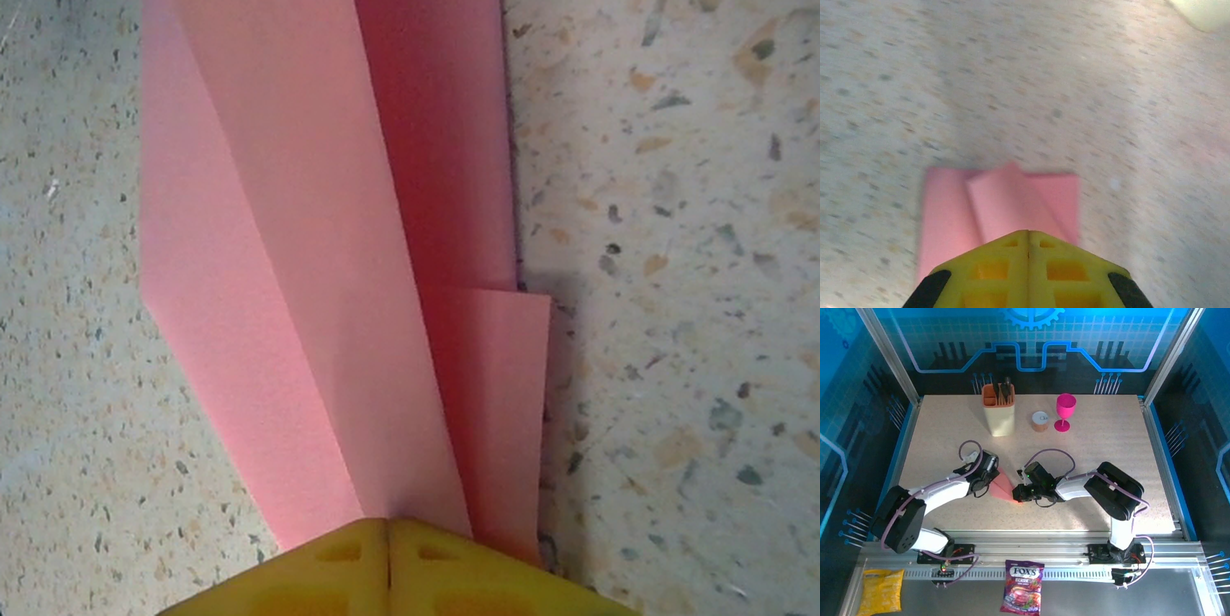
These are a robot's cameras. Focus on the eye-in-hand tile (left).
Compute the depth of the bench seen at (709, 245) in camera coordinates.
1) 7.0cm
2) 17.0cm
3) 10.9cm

1

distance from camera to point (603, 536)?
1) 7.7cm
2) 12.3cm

1

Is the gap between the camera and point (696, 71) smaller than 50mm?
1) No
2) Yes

1

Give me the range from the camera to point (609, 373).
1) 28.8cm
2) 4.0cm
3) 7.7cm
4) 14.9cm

3

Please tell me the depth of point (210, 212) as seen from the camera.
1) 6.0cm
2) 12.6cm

2

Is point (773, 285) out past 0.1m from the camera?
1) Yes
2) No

2

